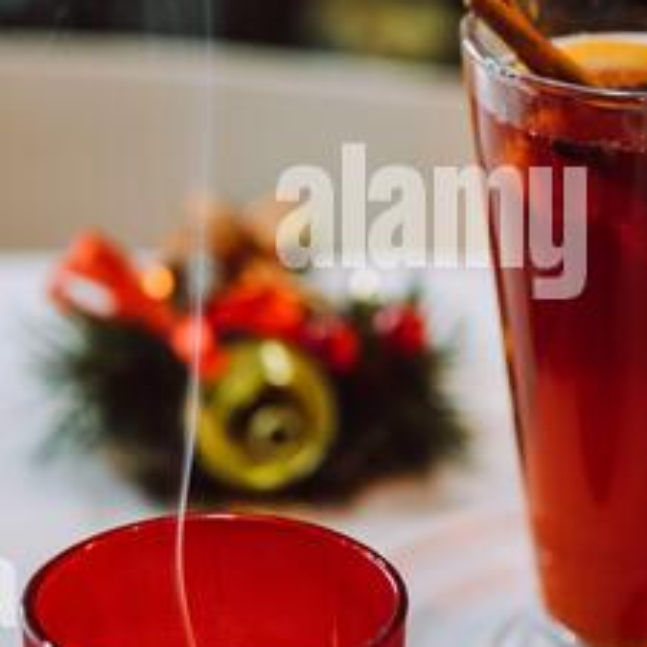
Q1. What gripper opening do I need for the gold ornament at (x=265, y=418)? Report lengths in millimeters.
A1. about 37 mm

Q2. Compute the depth of the orange slice in drink at (x=631, y=61) in camera coordinates. Report lengths in millimeters.
A2. about 825 mm

